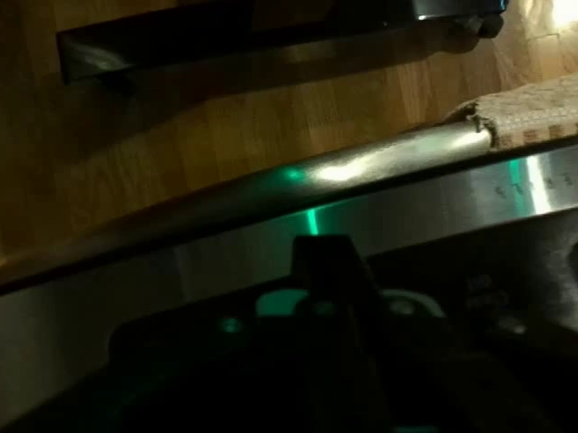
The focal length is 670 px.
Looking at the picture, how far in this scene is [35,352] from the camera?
0.555 feet

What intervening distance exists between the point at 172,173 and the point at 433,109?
0.412 meters

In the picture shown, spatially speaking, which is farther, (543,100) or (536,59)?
(536,59)

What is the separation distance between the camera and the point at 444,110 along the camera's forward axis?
41.77 inches

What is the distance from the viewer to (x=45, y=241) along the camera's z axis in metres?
1.000

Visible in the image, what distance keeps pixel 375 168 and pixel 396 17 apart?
0.666m

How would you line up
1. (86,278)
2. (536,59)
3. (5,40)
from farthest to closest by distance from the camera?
(536,59)
(5,40)
(86,278)

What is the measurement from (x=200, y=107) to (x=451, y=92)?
1.261 ft

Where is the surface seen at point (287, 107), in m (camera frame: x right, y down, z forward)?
(-0.005, -0.169, 1.035)

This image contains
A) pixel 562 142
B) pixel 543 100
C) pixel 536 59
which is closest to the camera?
pixel 562 142

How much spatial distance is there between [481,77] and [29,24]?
2.298 feet

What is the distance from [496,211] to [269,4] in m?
0.600

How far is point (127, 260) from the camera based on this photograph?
18.1 cm

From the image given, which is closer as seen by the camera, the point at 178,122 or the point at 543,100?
the point at 543,100

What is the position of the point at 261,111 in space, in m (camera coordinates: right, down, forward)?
(-0.044, -0.162, 1.031)

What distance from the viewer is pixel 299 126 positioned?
3.406ft

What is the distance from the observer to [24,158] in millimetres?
992

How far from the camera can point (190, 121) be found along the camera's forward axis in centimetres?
101.9

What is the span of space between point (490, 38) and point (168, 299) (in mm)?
994

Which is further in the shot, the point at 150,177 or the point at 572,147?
the point at 150,177

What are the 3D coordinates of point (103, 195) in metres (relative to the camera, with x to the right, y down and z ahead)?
(-0.288, -0.033, 1.008)

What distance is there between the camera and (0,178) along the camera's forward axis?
3.245 feet

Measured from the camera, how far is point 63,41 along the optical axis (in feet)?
2.872
